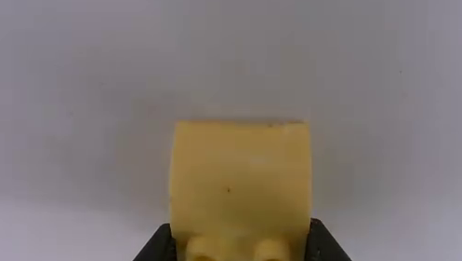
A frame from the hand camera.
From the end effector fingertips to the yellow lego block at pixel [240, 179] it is 21 mm.
